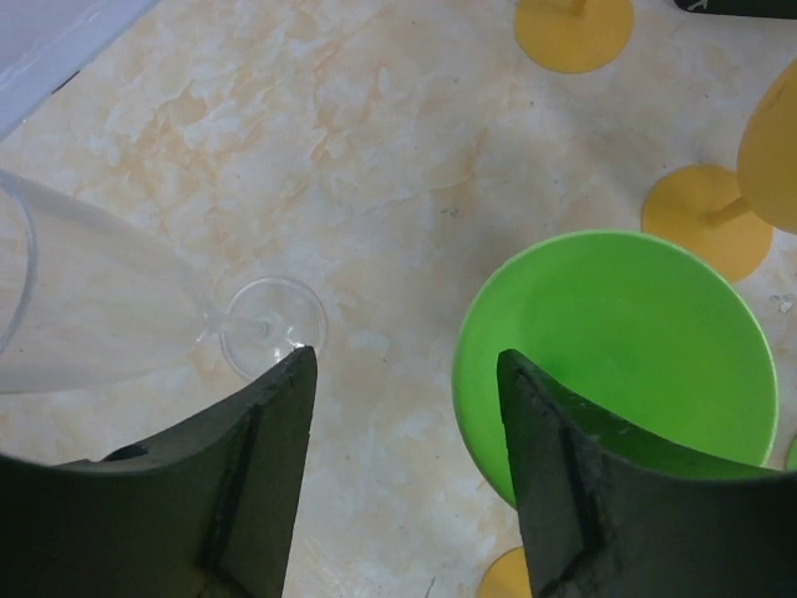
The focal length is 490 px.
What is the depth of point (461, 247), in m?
0.30
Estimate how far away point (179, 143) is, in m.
0.33
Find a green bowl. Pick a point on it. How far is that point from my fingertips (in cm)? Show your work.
Where the fingertips would meet: at (408, 362), depth ≈ 14.9 cm
Green bowl: at (620, 314), depth ≈ 15.5 cm
Forward = object depth − fingertip depth = 15.5 − 14.9 = 0.6 cm
Right of the fingertips ≈ 6.8 cm
Down from the fingertips ≈ -1.4 cm
Total distance = √(forward² + right² + down²) = √(0.6² + 6.8² + (-1.4)²) = 7.0 cm
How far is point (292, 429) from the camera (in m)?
0.12
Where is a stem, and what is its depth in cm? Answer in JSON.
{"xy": [731, 208], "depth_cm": 27.9}
